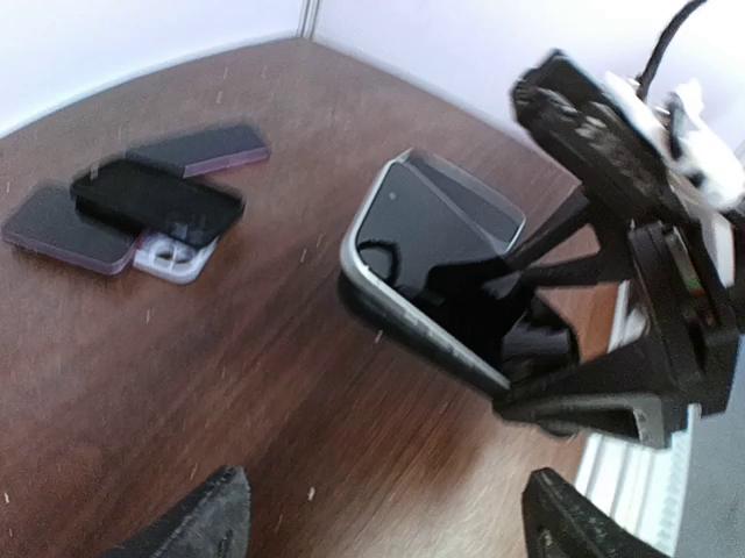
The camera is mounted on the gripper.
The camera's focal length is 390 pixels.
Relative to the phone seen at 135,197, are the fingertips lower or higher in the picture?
lower
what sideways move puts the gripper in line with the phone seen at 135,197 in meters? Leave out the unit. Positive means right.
-0.206
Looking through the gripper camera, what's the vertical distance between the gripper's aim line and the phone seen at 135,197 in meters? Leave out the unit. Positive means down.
-0.045
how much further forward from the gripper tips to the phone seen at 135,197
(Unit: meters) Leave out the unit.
0.213
